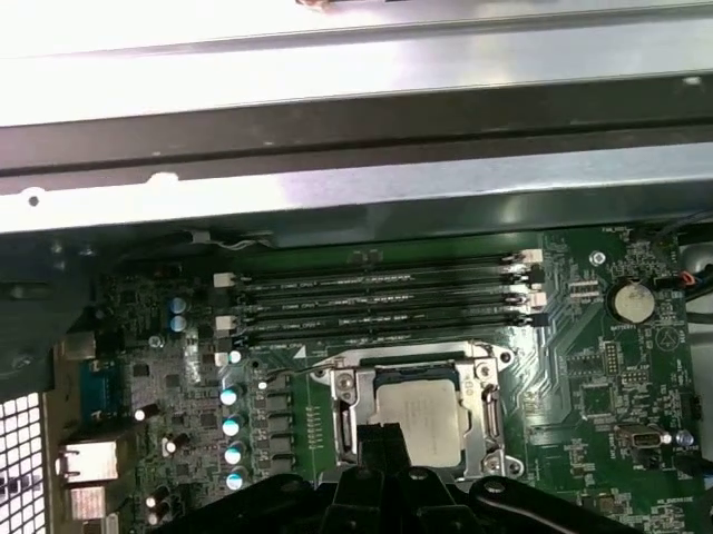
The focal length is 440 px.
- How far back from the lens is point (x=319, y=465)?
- 0.221 metres.
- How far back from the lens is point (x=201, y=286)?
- 0.225 metres.
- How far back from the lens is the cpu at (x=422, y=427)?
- 0.214 metres.
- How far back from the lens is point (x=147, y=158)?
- 0.077 metres.
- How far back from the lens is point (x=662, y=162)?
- 0.077 metres.
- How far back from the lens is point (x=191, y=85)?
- 0.253 metres.
